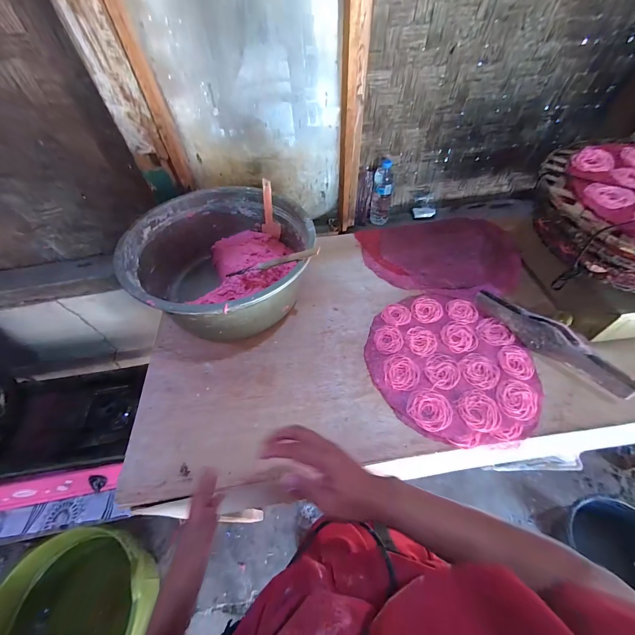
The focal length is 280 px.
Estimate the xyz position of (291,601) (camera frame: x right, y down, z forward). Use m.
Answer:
(-0.030, 0.329, 0.324)

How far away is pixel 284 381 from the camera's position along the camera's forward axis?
597 millimetres

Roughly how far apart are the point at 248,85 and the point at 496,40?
2.160 feet

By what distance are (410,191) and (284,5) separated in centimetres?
64.8

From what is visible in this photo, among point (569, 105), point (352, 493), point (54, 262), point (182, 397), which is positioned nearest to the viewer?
point (352, 493)

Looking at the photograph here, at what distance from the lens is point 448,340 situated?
0.637 m

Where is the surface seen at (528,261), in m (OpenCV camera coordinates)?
(0.591, -0.157, 0.786)

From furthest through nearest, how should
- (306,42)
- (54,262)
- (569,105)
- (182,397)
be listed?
(54,262)
(569,105)
(306,42)
(182,397)

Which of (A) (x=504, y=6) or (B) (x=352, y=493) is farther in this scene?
(A) (x=504, y=6)

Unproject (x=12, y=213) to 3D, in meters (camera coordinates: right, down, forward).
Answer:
(-0.992, -0.337, 0.910)

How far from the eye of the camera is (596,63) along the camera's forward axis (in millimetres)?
815

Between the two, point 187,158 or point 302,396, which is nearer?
point 302,396

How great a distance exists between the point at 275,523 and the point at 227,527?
7.99 inches

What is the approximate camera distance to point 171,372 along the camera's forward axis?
59.8 cm

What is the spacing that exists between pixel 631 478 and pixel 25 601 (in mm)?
2446

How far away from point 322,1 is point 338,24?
52 mm

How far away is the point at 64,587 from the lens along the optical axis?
1.050 meters

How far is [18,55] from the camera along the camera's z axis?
0.606 metres

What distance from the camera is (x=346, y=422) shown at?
0.548 metres

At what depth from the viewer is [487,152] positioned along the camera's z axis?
981 mm

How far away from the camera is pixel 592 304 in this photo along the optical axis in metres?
0.594

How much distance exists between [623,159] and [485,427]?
69.0 cm

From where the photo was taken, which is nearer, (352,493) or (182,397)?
(352,493)
